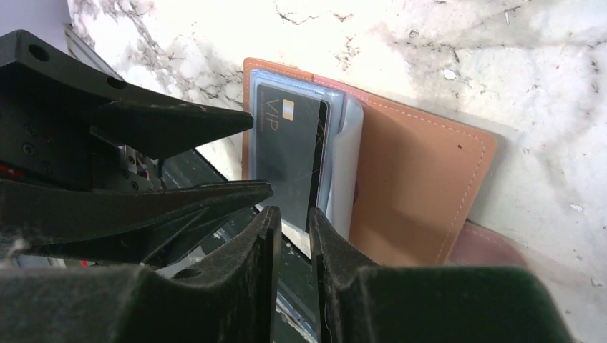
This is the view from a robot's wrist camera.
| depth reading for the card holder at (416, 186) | 146 millimetres |
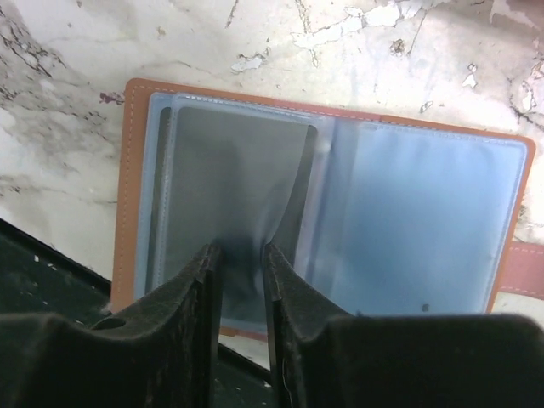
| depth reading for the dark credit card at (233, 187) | 152 millimetres |
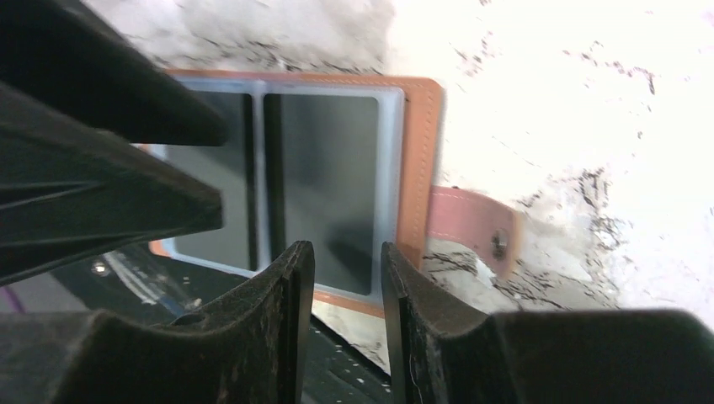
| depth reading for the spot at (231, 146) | 167 millimetres |
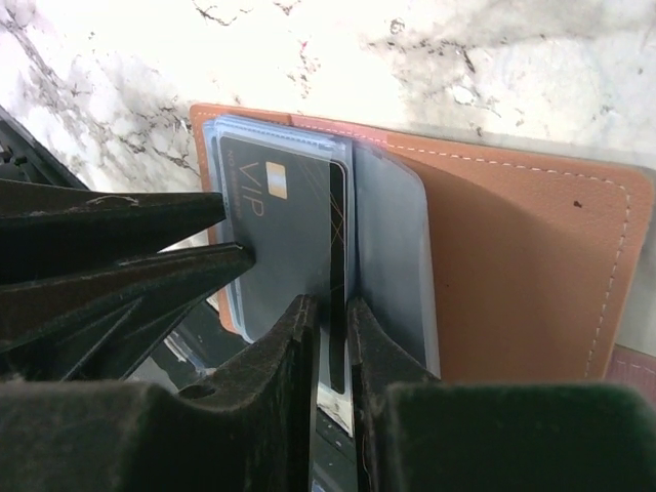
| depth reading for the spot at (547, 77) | 85 millimetres |
